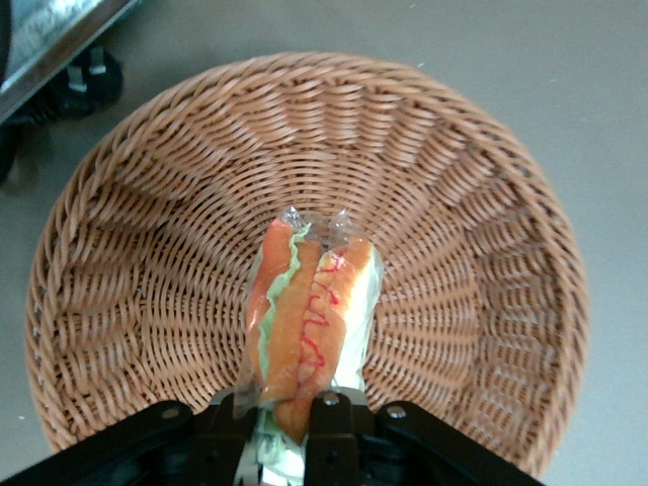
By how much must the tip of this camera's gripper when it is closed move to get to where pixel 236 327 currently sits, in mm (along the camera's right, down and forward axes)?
(-43, -4, 76)

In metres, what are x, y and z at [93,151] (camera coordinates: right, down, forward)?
(-0.113, -0.047, 0.189)

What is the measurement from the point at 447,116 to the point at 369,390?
0.17 m

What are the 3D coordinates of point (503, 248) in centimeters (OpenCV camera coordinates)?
(10.3, 0.0, 22.7)

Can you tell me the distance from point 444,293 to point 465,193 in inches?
2.42

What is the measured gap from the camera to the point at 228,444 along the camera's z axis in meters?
0.09

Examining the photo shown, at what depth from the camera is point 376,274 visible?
0.18 metres

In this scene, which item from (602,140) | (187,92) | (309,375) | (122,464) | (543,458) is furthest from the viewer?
(602,140)

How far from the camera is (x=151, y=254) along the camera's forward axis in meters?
0.24

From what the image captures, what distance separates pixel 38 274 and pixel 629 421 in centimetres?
38.4

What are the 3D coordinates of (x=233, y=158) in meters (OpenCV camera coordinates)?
(-0.056, -0.054, 0.235)

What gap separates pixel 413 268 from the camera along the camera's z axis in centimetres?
23.9

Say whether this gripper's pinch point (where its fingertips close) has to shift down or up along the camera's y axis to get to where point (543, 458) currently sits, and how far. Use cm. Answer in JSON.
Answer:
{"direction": "down", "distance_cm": 6.2}

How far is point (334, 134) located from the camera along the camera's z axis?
0.23 metres

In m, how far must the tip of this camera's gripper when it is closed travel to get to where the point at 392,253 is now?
0.10

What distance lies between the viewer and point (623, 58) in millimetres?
255

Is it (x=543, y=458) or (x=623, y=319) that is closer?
(x=543, y=458)

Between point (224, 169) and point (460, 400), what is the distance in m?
0.21

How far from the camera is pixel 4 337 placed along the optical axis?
250 millimetres

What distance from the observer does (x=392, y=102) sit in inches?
7.97

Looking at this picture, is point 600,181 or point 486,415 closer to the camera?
point 486,415

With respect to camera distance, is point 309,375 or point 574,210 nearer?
point 309,375

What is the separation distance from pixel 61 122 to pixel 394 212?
21.1 cm

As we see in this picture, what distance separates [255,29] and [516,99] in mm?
172

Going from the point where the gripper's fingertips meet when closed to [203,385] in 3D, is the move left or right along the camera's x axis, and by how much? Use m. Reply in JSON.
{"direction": "left", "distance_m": 0.065}

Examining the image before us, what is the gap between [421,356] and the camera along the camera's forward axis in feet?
0.80

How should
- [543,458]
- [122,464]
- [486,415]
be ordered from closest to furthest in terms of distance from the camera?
[122,464] < [543,458] < [486,415]
